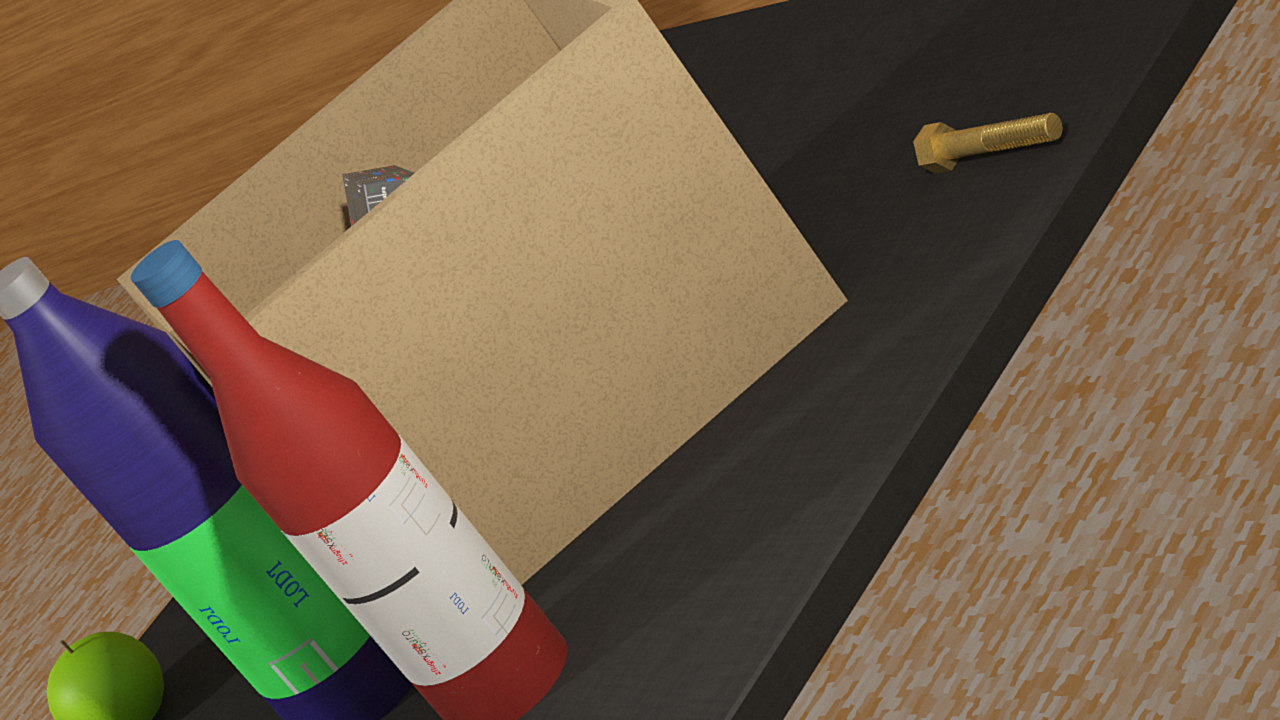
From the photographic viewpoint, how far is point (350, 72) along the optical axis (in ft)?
15.599

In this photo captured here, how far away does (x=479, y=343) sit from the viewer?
1.537 metres

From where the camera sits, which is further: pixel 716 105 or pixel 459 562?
pixel 716 105

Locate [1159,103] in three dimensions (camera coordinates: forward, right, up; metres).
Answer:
(1.628, 0.295, 0.146)

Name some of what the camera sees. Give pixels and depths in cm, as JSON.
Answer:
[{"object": "bolt", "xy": [1005, 135], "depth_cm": 162.3}]

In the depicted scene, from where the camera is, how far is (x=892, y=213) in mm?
1667

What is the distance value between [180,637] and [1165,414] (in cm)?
152.5

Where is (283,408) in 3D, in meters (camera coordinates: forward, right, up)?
(1.395, -0.174, -0.024)

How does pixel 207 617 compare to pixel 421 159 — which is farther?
pixel 421 159

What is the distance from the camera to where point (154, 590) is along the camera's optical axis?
4.192 metres

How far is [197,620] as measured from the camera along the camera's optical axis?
153.8 centimetres

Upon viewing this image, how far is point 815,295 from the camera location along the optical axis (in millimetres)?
1608

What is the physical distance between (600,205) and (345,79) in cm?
328.1

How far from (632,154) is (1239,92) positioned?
2081 mm

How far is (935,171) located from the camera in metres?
1.671

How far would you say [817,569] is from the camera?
1.420 metres

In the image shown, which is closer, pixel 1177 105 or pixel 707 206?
pixel 707 206

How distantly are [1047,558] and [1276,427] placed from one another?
0.883 feet
